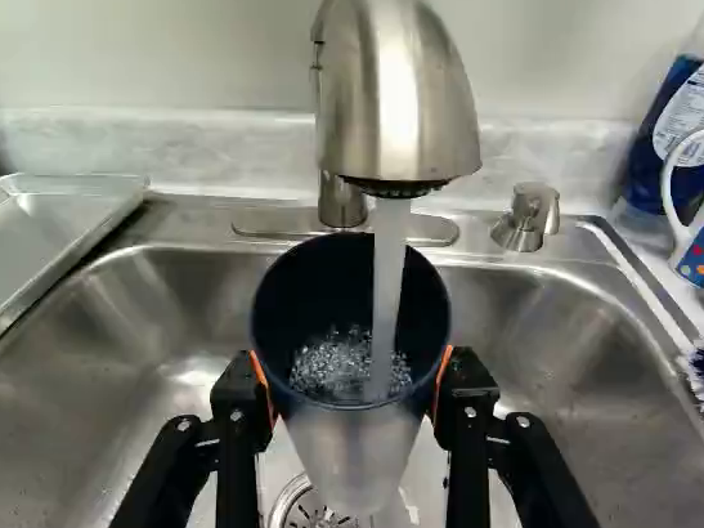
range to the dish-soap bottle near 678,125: 293 mm
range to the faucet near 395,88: 89 mm
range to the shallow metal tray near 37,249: 332 mm
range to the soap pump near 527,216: 313 mm
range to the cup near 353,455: 110 mm
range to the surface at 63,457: 286 mm
